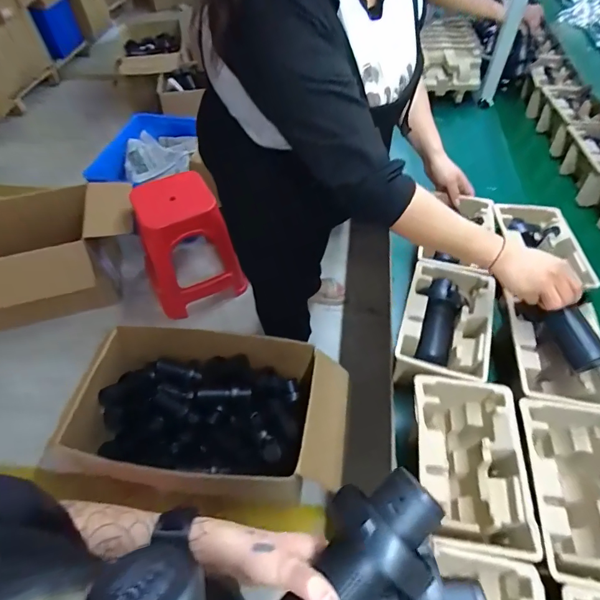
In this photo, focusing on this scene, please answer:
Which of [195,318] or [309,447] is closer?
[309,447]

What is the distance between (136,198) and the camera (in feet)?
5.327

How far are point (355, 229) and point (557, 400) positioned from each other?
1280 mm

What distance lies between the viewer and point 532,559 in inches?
18.27

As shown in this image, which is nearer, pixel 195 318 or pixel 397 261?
pixel 397 261

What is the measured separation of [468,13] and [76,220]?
180.3 centimetres

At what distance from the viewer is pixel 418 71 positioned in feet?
2.404

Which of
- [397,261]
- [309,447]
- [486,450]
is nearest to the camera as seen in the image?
[486,450]

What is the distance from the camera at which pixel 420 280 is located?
72.9 centimetres

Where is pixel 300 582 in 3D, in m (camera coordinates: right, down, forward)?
(0.001, 0.228, 0.317)

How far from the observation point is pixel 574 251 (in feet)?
2.535

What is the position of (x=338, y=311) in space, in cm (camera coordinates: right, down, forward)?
(17.2, 5.1, 174.5)

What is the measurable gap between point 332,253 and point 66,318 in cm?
122.8

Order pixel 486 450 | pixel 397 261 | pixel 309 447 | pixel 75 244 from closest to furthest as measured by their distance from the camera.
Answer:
pixel 486 450 → pixel 397 261 → pixel 309 447 → pixel 75 244

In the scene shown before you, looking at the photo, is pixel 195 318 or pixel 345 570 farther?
pixel 195 318

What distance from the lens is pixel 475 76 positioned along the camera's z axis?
1299mm

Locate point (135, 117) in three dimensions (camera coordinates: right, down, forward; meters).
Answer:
(-1.006, -1.113, 2.407)

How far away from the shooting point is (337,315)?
1.732 meters

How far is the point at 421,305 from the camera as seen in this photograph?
69.1 centimetres

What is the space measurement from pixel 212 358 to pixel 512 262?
972 mm

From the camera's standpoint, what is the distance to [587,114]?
1137 millimetres

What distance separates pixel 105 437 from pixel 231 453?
407 millimetres

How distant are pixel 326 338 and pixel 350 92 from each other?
3.966 ft
